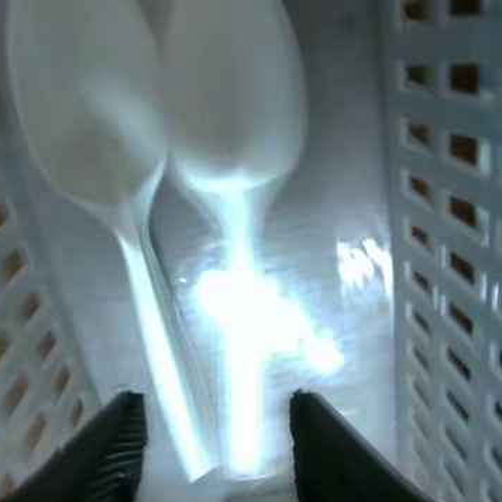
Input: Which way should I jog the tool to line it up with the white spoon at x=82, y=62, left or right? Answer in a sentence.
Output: With respect to the fingers, the white spoon at x=82, y=62 is located on the left.
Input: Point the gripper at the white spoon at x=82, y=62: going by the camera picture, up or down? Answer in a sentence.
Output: To face the white spoon at x=82, y=62 head-on, the arm should shift in its camera frame up.
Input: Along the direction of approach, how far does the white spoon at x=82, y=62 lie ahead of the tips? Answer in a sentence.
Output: The forward offset of the white spoon at x=82, y=62 from the gripper's fingertips along the gripper's pointing direction is 5 cm.
